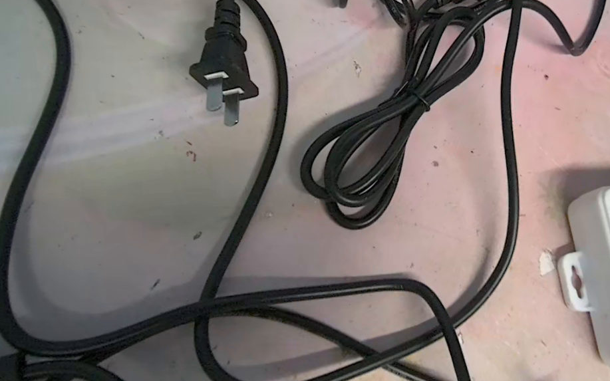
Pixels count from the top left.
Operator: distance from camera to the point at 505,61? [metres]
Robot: 0.219 m
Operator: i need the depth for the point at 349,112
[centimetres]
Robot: 21.9 cm
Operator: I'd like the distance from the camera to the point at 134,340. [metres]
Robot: 0.185 m
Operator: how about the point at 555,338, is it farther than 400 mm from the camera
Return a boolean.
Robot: false
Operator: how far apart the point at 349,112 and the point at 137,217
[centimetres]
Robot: 9.8 cm
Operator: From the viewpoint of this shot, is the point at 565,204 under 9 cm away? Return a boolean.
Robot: false
